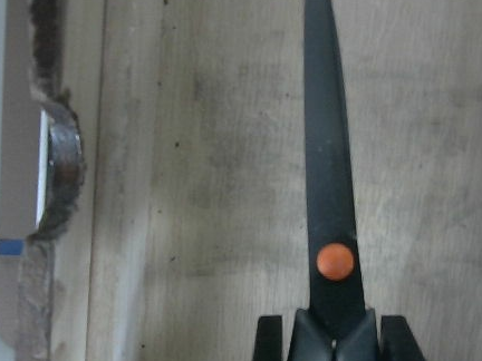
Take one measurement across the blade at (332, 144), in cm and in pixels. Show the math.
Physical size ≈ 1.1 cm
Endpoints: (305, 146), (348, 144)
Size in pixels = sqrt((348 - 305)^2 + (146 - 144)^2) = 43 px
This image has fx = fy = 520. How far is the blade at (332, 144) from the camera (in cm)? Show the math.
Distance from the camera = focal length * physical size / size in pixels = 520 * 1.1 / 43 = 13.3 cm
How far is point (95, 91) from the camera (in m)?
0.156
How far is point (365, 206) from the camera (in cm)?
20.6
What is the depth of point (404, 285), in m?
0.210
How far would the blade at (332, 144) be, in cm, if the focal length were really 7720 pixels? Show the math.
Distance from the camera = focal length * physical size / size in pixels = 7720 * 1.1 / 43 = 197.5 cm
